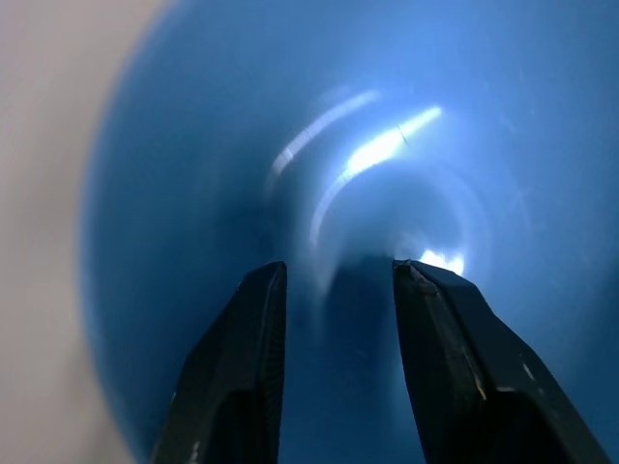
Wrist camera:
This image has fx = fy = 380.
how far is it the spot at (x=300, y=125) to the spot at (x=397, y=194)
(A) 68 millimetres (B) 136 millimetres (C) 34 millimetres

C

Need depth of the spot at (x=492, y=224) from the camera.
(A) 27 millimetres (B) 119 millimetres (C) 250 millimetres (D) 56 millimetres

B

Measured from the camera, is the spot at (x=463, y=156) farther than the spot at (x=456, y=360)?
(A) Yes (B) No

A

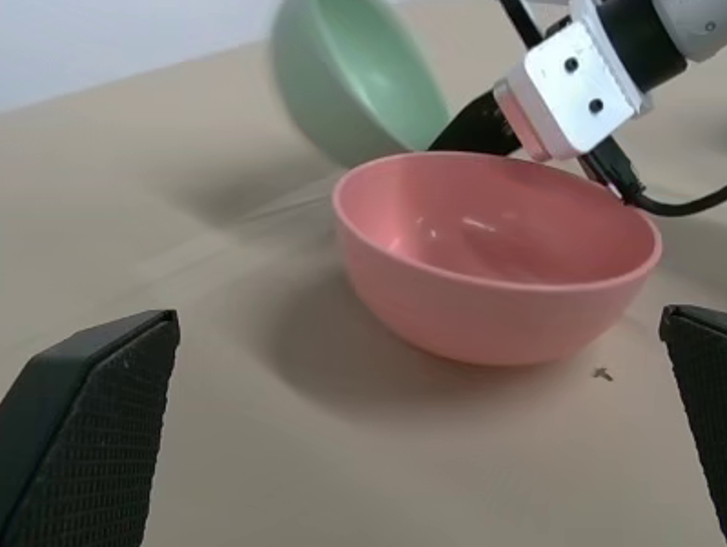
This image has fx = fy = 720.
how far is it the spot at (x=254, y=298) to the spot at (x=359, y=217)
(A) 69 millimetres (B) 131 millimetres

A

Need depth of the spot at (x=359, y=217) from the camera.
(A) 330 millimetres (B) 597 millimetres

A

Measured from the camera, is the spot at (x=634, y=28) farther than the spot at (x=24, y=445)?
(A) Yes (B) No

A

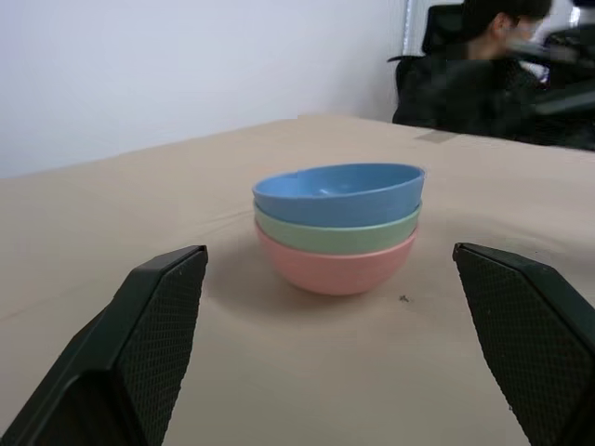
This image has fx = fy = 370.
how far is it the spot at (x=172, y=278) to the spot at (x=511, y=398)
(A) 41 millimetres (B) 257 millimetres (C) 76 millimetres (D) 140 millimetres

C

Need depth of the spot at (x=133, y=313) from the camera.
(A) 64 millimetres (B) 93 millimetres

A

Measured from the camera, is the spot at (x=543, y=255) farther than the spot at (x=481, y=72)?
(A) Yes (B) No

B

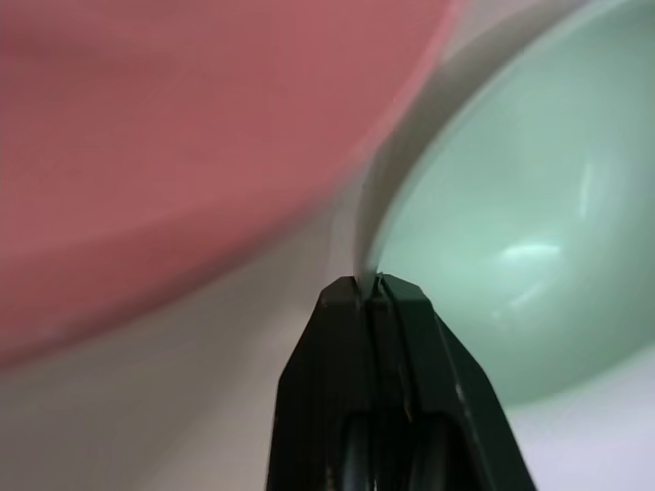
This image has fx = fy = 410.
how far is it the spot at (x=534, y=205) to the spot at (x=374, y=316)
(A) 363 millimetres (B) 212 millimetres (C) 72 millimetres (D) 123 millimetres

C

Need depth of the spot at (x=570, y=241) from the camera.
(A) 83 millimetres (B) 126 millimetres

B

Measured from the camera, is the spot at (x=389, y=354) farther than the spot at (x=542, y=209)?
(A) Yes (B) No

B

